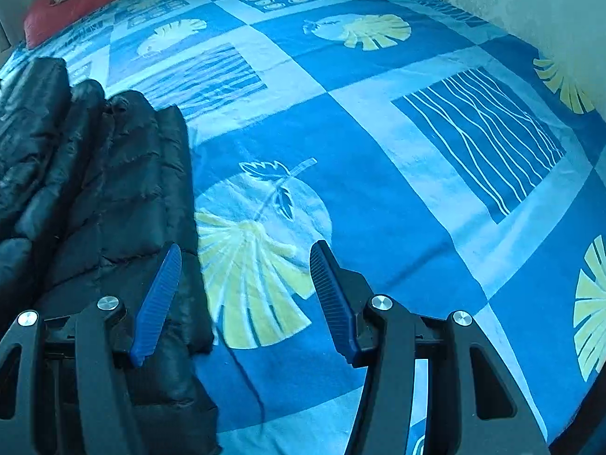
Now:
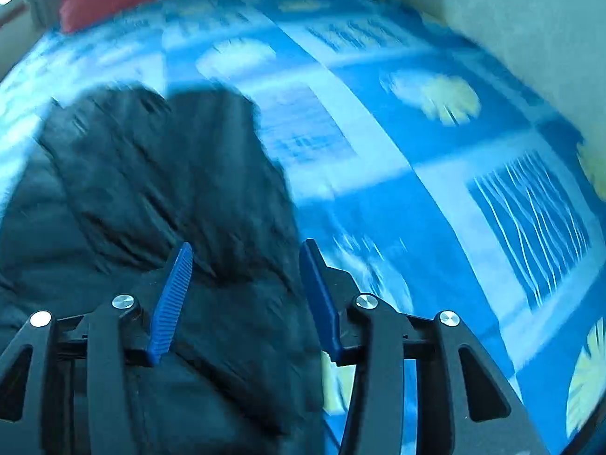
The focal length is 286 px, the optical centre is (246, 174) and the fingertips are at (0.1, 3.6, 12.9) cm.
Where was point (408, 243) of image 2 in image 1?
[323, 161]
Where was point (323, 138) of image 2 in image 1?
[237, 83]
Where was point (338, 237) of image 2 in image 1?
[246, 165]
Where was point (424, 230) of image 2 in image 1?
[342, 147]
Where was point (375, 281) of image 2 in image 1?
[286, 202]
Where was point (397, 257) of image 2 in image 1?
[310, 175]
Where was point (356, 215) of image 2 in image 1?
[264, 142]
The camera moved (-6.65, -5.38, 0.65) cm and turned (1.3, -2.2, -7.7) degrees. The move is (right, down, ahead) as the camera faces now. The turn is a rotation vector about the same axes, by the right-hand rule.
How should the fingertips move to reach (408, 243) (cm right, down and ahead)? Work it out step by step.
In image 1: (323, 161)
Lens distortion: too large to triangulate
Depth by eye ≈ 20.2 cm
Right of the camera ≈ 13.3 cm
Down from the camera ≈ 5.6 cm
Offset = (right, down, depth) − fingertips = (13.3, 5.6, 20.2) − (0.1, 3.6, 12.9) = (13.2, 2.0, 7.3) cm
Would the fingertips close on that exact spot? no
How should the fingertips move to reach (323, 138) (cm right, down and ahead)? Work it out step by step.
In image 1: (237, 83)
Lens distortion: small
With the camera's turn undone = (237, 83) rotated by (-1.3, 2.2, 7.7) degrees = (260, 90)
Parallax in x = 260 − 323 = -63 px
Pixels from centre = 260 − 246 = 14 px
Depth = (focal length × move right − pixels from centre × move ahead) ÷ parallax = (286 × (-6.65) − 14 × 0.65) ÷ (-63) = (-1901.9 − 9.1) ÷ (-63) = -1911 ÷ (-63) = 30.3 cm
Right of the camera ≈ 8.3 cm
Down from the camera ≈ -4.0 cm
Offset = (right, down, depth) − fingertips = (8.3, -4.0, 30.3) − (0.1, 3.6, 12.9) = (8.2, -7.6, 17.4) cm
Would the fingertips close on that exact spot? no
